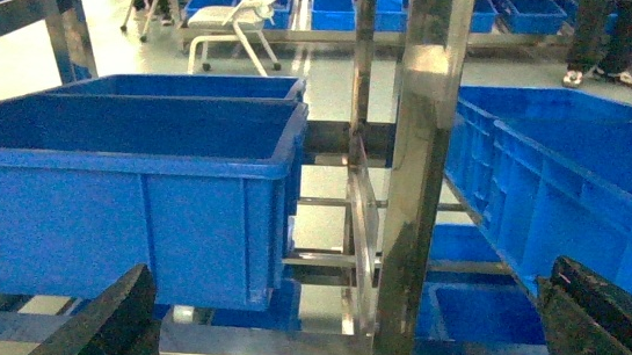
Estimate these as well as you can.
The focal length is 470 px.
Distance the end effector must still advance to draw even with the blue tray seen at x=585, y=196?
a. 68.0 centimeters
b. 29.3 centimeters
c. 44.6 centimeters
b.

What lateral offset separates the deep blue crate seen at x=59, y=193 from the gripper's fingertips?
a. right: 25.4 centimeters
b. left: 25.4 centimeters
b.

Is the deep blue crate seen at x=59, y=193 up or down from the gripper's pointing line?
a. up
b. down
b.

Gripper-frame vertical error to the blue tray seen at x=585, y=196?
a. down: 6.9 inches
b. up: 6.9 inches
a.

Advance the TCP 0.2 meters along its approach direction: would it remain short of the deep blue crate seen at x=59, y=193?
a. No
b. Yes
b.

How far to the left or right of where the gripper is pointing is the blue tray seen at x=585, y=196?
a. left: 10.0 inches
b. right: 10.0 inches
b.

